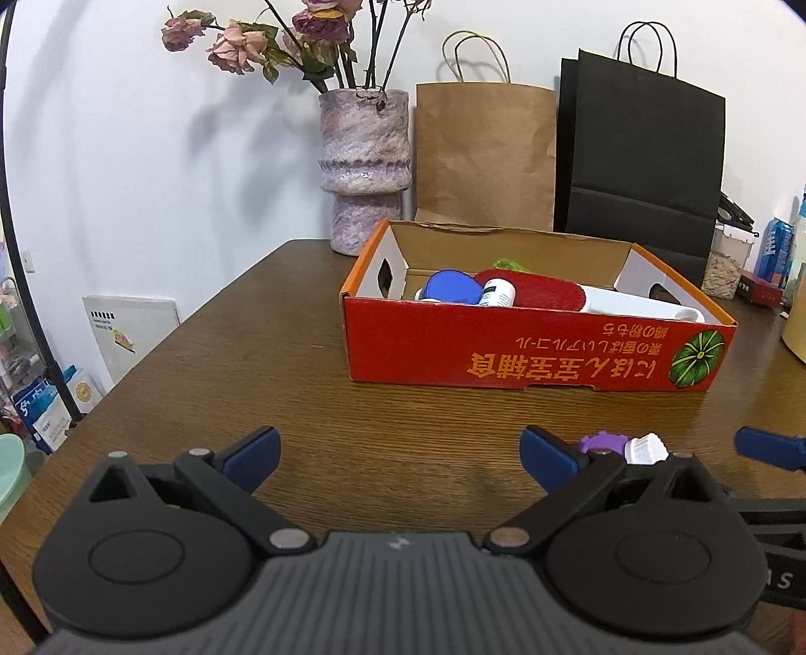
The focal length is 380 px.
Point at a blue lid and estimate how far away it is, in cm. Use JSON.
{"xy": [451, 287], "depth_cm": 32.1}
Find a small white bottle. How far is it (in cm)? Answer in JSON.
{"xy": [496, 293], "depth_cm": 30.5}
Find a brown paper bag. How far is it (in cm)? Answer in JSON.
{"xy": [484, 156], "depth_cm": 47.2}
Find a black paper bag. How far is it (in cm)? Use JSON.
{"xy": [640, 167], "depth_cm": 39.5}
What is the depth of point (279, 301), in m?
0.401
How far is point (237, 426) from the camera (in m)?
0.234
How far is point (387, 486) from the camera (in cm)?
19.8
